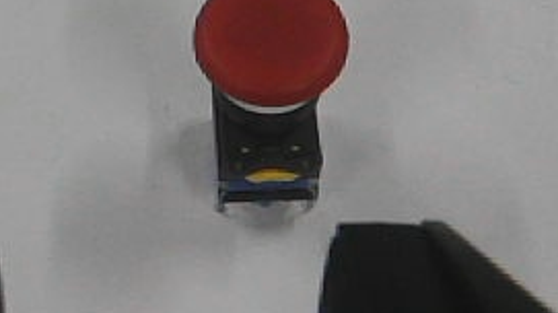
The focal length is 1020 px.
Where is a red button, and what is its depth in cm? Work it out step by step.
Location: (270, 29)
Edge pixels: (194, 40), (346, 40)
Apparent size = 346 − 194 = 152 px
True size ≈ 3.7 cm
Distance from the camera = focal length × true size / apparent size = 1020 × 3.7 / 152 = 24.8 cm
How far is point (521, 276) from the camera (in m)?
0.296
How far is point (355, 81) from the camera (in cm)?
33.0
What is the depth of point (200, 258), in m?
0.301
